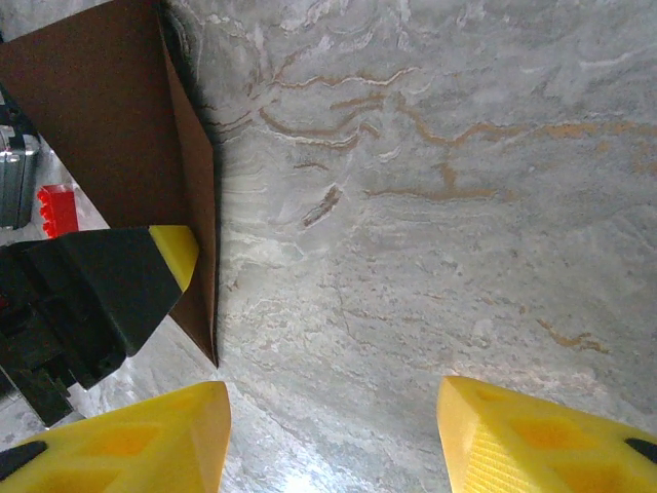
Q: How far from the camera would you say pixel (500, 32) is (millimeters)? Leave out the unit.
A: 96
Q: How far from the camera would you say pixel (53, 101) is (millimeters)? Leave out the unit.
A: 188
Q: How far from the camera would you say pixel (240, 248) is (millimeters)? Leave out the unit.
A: 195
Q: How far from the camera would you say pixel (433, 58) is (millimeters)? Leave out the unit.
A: 109
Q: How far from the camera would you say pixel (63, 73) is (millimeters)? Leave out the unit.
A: 187
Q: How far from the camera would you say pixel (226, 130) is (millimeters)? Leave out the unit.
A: 184
